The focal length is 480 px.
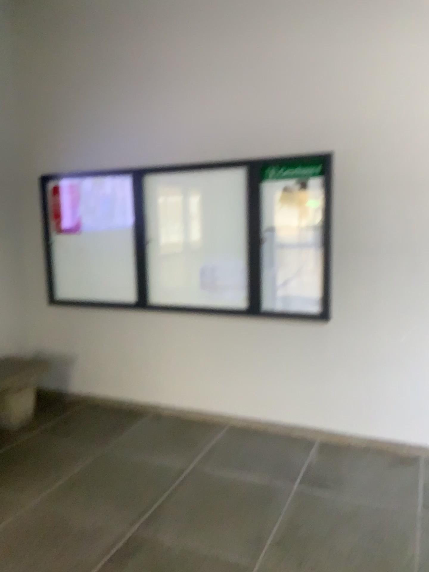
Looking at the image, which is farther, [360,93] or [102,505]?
[360,93]

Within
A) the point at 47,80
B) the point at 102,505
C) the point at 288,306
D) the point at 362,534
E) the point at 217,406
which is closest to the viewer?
the point at 362,534

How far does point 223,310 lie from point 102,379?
53.6 inches

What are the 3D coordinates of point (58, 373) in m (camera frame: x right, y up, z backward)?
(-1.40, -0.84, -4.34)

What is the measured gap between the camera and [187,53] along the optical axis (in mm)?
3531

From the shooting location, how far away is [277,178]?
3365 mm

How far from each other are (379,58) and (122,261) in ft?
7.83

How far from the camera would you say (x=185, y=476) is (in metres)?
2.94

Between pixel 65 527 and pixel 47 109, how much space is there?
3251 mm

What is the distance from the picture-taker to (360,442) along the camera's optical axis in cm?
329

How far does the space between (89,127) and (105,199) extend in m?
0.60

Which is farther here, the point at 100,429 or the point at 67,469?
the point at 100,429

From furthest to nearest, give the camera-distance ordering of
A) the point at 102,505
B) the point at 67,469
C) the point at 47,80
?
1. the point at 47,80
2. the point at 67,469
3. the point at 102,505

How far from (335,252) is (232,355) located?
1.11 m

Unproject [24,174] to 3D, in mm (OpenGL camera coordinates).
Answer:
(-1654, 923, -4219)

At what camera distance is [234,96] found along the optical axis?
342cm

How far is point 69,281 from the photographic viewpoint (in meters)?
4.27

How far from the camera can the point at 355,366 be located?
332cm

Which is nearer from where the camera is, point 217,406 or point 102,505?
point 102,505

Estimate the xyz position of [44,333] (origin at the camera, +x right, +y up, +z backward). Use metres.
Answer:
(-1.55, -0.49, -4.44)

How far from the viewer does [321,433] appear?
3434 mm

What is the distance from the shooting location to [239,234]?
11.6 ft

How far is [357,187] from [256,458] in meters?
1.88
